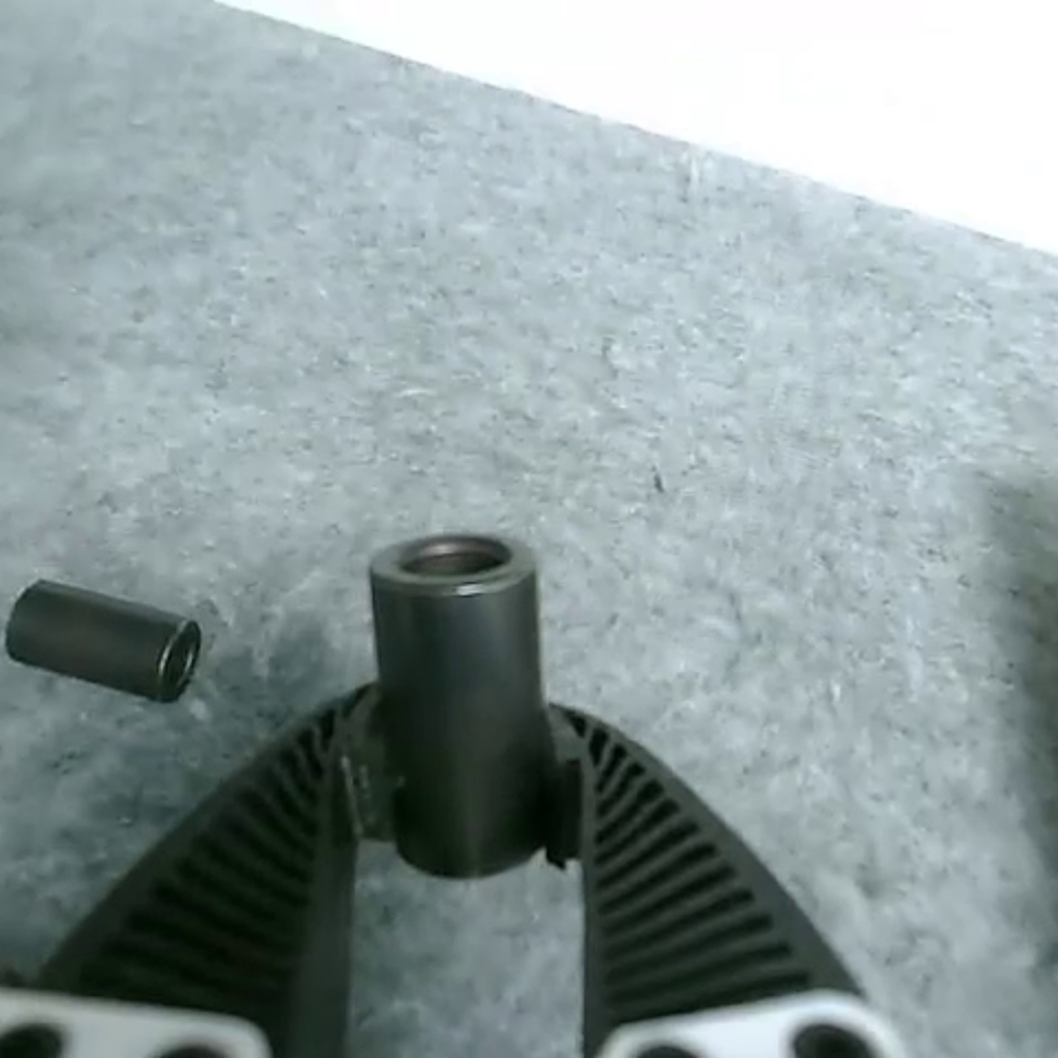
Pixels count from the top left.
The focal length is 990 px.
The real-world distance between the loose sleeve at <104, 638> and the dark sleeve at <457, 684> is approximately 116 mm.
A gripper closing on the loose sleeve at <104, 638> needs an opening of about 17 mm.
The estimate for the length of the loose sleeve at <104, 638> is 37 mm.
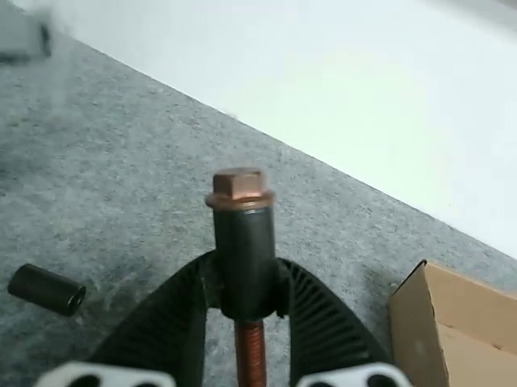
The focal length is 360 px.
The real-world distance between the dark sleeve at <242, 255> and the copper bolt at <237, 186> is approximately 21 mm.
